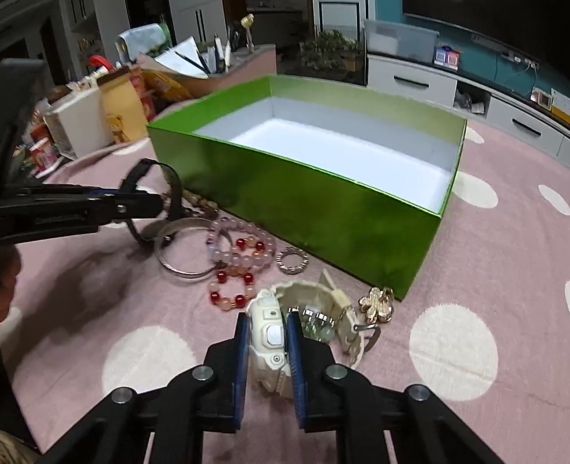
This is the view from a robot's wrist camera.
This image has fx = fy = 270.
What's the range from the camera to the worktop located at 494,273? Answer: Roughly 17.6 cm.
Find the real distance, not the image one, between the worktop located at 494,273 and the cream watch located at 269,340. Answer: Roughly 19.5 cm.
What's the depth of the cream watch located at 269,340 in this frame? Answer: Roughly 11.1 cm.
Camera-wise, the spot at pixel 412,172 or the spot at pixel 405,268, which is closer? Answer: The spot at pixel 405,268.
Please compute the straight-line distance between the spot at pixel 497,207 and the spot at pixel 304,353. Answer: Roughly 28.5 cm.
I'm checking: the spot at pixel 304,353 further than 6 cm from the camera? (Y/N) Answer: Y.
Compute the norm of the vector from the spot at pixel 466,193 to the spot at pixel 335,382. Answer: Roughly 27.5 cm.
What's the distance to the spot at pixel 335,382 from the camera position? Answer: Roughly 7.2 cm.
